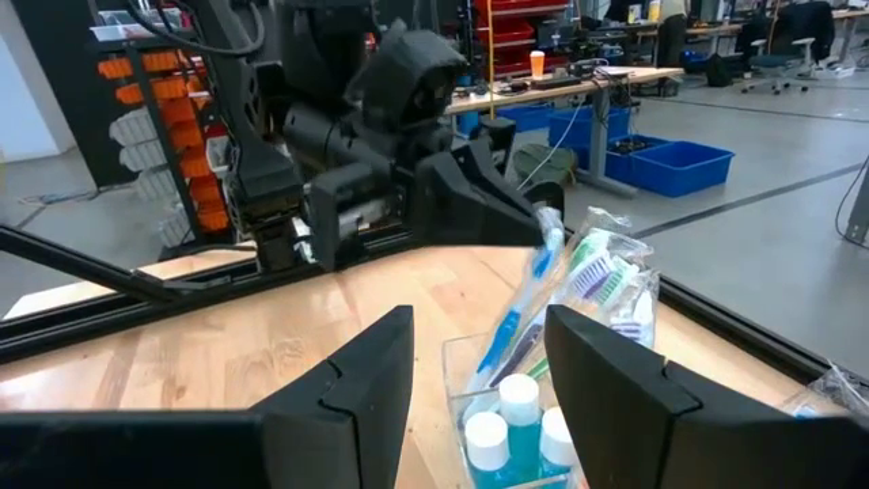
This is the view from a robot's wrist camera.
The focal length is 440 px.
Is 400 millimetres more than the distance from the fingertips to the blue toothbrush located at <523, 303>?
Yes.
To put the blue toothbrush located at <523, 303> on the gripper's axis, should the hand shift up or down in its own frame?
Down.
